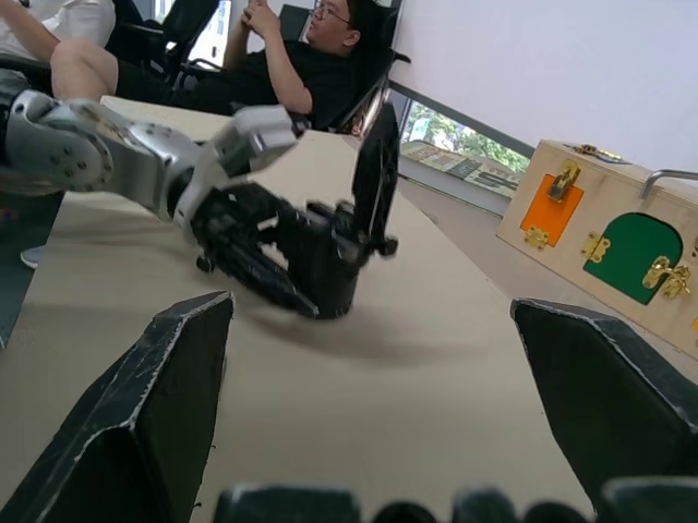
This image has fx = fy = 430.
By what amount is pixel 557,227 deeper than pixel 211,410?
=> The camera's distance to pixel 557,227 is greater than its distance to pixel 211,410 by 40.8 centimeters.
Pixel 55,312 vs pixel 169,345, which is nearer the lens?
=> Pixel 55,312 and pixel 169,345 differ in depth, and the closer of them is pixel 169,345.
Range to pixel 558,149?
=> In this image, the depth of pixel 558,149 is roughly 49.2 centimeters.
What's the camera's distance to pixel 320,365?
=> Pixel 320,365 sits 26.6 centimeters from the camera.
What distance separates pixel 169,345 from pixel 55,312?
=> Taking depth into account, pixel 169,345 and pixel 55,312 are 22.8 centimeters apart.
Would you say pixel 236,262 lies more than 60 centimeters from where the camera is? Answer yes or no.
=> no
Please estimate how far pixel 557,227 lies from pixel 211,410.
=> The distance from pixel 557,227 to pixel 211,410 is 49.2 centimeters.
